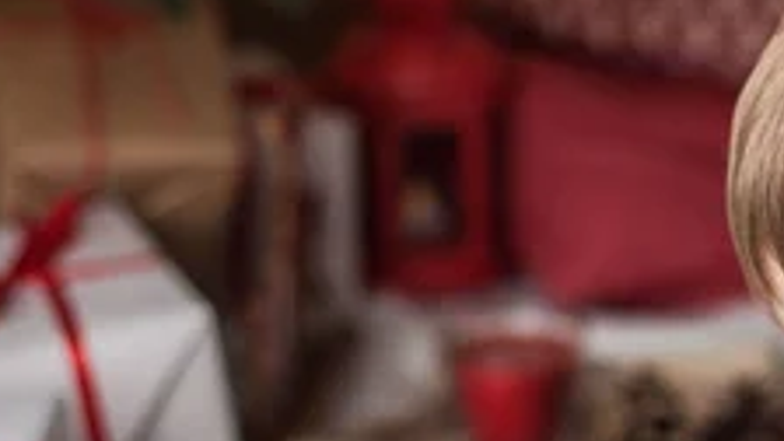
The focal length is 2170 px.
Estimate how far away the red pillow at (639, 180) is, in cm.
173.9
